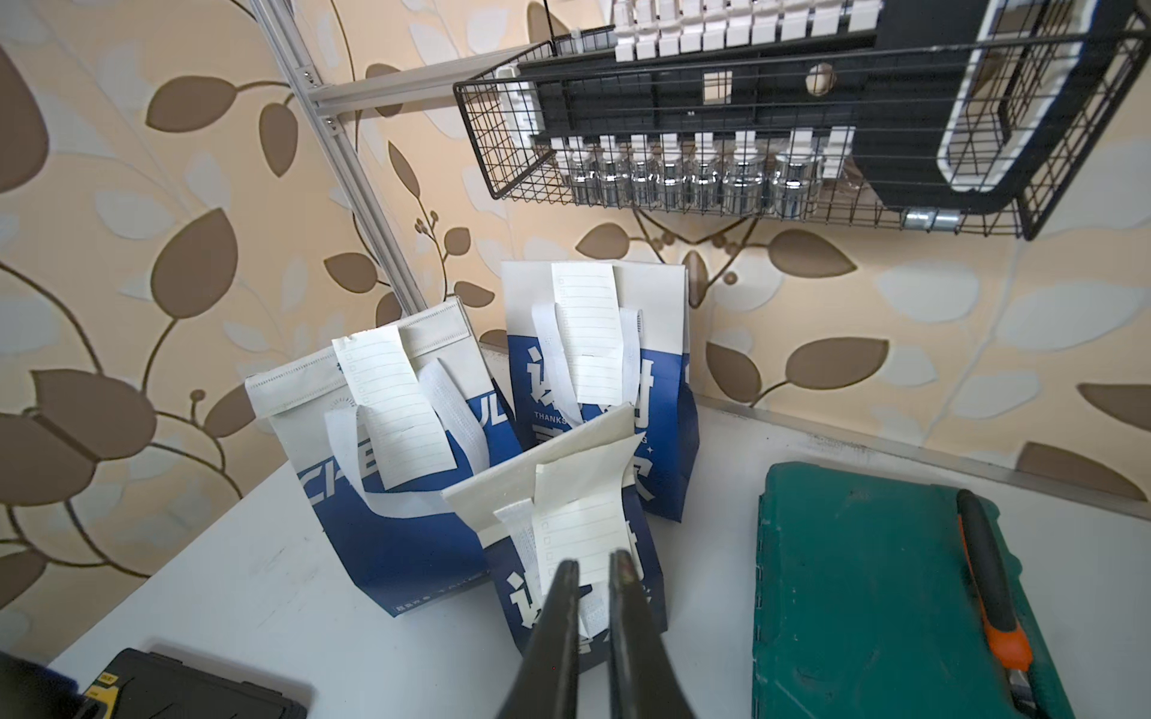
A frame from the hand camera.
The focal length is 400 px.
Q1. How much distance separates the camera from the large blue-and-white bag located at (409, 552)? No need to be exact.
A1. 40 cm.

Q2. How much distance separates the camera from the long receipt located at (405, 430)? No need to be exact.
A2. 39 cm.

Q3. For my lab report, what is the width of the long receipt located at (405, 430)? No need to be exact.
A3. 6 cm.

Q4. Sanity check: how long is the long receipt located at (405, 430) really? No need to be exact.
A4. 14 cm.

